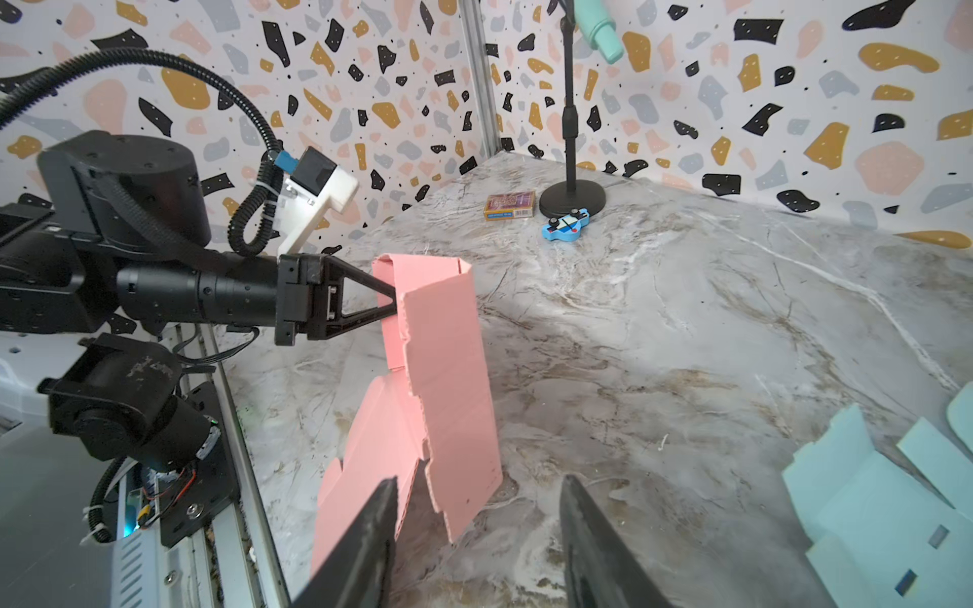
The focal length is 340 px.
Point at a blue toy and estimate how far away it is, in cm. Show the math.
Position in the image: (562, 229)
Edges: (543, 236), (589, 219)
Span in the image = √((589 − 543)² + (236 − 219)²) = 49 px
Physical span ≈ 7.8 cm
Depth = focal length × physical span ÷ span in the image = 340 × 7.8 ÷ 49 = 54.1 cm
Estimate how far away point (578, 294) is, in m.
0.453
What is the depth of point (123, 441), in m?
0.312
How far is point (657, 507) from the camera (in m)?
0.271
